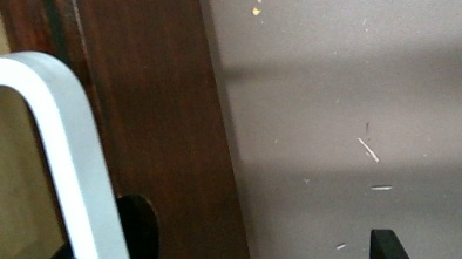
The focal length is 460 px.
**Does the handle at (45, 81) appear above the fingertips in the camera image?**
Yes.

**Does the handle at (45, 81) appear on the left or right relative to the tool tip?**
For the handle at (45, 81), it's left.

